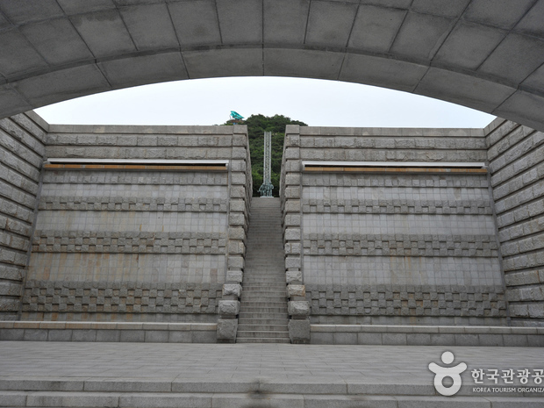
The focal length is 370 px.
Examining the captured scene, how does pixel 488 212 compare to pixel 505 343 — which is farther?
pixel 488 212

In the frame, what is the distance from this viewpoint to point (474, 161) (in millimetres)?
15393

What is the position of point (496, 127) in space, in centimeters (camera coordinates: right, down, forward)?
(896, -305, 1489)

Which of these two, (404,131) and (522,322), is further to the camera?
(404,131)

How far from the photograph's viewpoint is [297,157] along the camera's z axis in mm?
15363

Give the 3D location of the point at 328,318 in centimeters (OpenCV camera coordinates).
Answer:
(207, 418, 1353)

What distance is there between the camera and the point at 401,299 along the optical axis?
45.2 feet

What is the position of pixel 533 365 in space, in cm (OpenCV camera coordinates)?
(476, 295, 681)

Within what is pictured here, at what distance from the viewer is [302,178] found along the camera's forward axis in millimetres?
15272

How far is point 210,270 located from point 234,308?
2.80 metres

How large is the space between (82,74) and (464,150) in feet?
49.3

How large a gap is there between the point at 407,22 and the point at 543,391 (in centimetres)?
501

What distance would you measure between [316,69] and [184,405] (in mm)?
4713

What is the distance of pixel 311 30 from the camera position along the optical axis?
464 centimetres

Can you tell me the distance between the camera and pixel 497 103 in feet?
17.0

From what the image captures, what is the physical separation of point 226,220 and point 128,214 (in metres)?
3.93

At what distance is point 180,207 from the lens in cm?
1468

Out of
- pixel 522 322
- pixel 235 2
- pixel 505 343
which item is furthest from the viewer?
pixel 522 322

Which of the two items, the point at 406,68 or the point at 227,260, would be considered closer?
the point at 406,68

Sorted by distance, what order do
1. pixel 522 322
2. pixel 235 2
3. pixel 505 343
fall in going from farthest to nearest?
pixel 522 322 > pixel 505 343 > pixel 235 2

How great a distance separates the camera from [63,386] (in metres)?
4.74

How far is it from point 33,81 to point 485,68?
5839 millimetres

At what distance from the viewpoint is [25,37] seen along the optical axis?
4.26 metres
